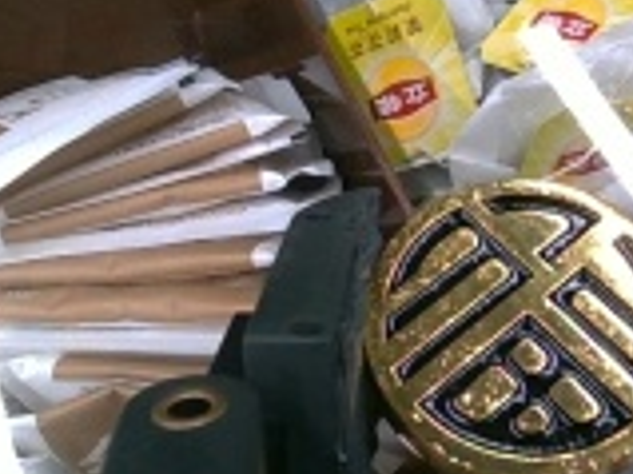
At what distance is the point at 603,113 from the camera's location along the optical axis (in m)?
0.132

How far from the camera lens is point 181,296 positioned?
0.437 feet

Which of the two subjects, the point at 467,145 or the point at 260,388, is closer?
the point at 260,388

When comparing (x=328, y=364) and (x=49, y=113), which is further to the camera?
(x=49, y=113)

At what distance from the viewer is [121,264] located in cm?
13.7

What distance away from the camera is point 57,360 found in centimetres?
12.4

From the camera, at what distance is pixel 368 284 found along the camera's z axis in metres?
0.090

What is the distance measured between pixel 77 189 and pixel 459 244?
84mm

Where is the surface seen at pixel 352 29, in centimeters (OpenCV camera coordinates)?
(0.7, -4.0, 16.5)

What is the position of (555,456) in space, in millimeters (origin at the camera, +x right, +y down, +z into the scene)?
(22, 20, 78)

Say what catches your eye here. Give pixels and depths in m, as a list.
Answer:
- round gold-and-black knob (523,332): 0.085 m

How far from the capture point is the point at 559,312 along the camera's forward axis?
0.085m

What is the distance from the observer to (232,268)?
13.5cm

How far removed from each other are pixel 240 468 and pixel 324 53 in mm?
92

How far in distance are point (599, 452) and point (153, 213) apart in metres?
0.090

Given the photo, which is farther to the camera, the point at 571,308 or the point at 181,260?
the point at 181,260

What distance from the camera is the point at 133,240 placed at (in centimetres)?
14.1
